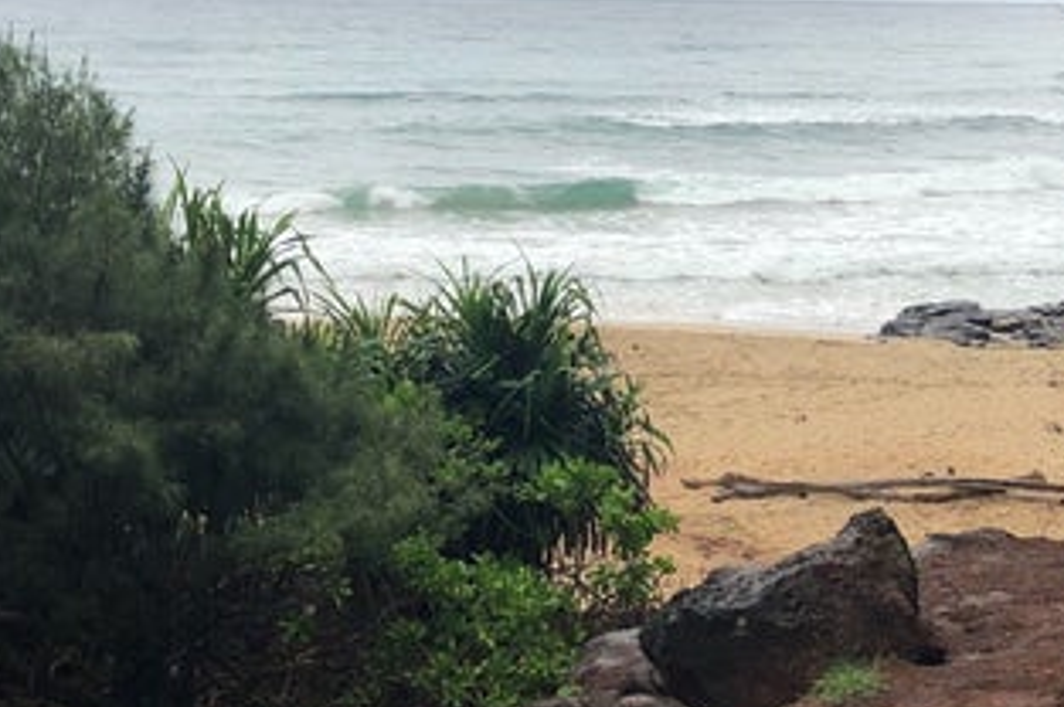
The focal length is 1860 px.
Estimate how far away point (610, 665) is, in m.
6.238
